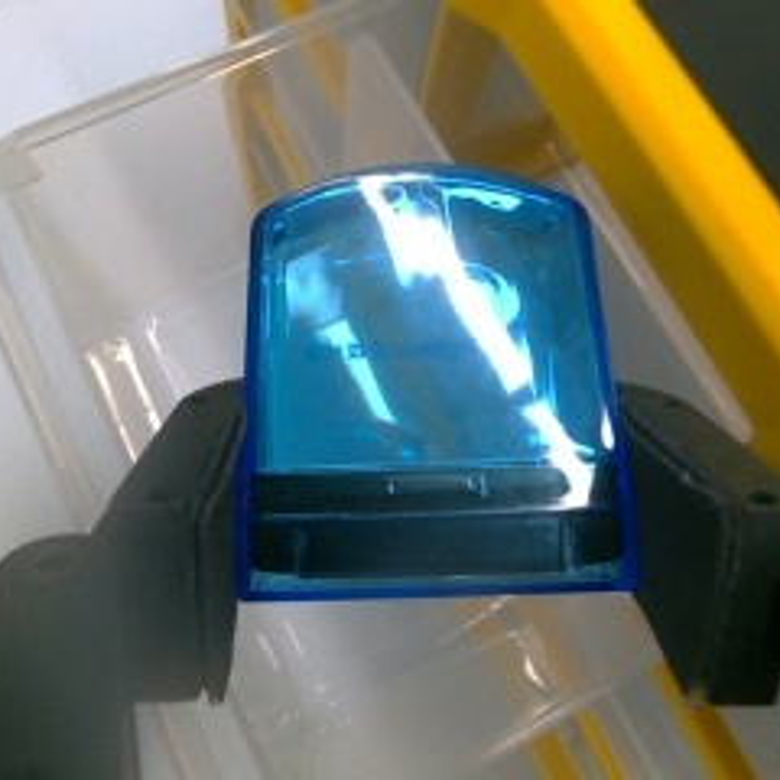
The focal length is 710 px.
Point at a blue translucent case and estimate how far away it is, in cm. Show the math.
Position in the image: (433, 463)
Edge pixels: (437, 167), (437, 593)
Size in the image = 593 − 167 = 426 px
True size ≈ 5.3 cm
Depth = focal length × true size / size in the image = 710 × 5.3 / 426 = 8.8 cm
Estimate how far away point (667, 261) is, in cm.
9.4
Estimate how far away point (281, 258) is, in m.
0.091
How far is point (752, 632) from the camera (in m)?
0.071
